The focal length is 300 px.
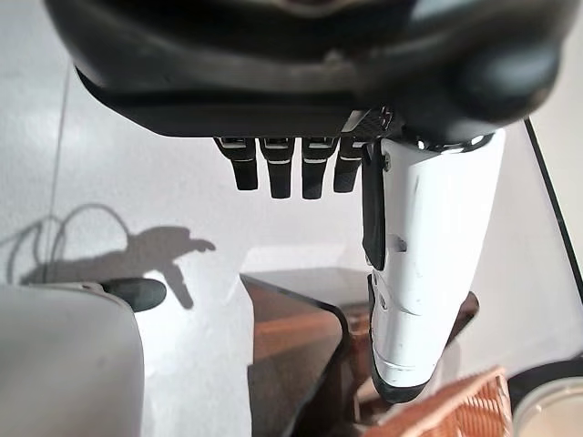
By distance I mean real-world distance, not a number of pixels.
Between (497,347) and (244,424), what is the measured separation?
3.094ft

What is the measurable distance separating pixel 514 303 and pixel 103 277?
1.381 metres

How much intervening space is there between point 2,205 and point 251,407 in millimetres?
594

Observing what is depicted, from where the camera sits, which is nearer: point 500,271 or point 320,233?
point 320,233

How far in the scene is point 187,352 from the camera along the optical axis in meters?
0.573

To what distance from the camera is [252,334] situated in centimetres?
63.9

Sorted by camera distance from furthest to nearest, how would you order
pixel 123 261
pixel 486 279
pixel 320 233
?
1. pixel 486 279
2. pixel 320 233
3. pixel 123 261

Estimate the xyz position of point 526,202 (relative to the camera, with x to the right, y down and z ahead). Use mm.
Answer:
(1081, -54, 1408)

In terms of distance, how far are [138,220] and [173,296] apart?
0.550ft

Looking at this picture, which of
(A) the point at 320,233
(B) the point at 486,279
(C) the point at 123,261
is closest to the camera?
(C) the point at 123,261

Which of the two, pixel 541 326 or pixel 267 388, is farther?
pixel 541 326

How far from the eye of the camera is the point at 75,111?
59.2cm

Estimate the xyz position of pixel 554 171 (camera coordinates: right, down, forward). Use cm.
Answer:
(129.7, -21.6, 150.4)

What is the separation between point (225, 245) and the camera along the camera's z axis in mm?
664

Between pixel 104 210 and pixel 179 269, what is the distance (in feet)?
0.599

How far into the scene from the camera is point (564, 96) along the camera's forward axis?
137.8 centimetres

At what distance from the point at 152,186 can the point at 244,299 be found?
1.023 feet

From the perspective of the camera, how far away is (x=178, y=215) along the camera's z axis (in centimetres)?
63.2

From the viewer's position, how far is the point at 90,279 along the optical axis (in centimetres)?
53.2

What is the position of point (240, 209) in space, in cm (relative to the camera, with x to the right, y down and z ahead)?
(-14.1, -1.0, 70.3)

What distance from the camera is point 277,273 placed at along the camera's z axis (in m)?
0.704

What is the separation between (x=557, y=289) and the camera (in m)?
1.339
